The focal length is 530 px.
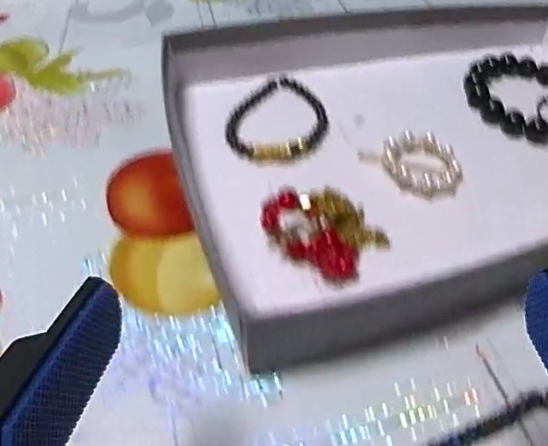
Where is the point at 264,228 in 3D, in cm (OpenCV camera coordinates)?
(-0.4, 0.3, 22.2)

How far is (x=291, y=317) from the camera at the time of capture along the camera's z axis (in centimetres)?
15.9

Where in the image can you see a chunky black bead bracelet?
[522,97]

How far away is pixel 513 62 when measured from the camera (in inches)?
12.51

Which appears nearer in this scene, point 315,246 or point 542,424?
point 542,424

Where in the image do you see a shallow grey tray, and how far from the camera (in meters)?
[437,312], 0.188 meters

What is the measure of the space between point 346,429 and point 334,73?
219mm

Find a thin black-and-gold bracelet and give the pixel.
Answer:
(276, 127)

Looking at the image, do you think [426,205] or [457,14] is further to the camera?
[457,14]

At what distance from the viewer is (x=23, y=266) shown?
209 millimetres

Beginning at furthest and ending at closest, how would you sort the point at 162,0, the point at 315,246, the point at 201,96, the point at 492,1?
the point at 492,1 → the point at 162,0 → the point at 201,96 → the point at 315,246

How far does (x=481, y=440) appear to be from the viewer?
162 millimetres

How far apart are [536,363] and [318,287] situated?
0.300 feet

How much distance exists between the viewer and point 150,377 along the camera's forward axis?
179 mm

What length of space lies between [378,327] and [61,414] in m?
0.118

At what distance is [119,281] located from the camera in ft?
0.680

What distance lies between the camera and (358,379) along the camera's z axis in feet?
0.594

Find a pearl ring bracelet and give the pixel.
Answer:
[421, 165]

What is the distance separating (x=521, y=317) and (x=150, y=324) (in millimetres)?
147

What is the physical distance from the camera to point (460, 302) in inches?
7.46

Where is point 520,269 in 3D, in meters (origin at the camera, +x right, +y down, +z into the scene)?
(0.094, 0.020, 0.187)
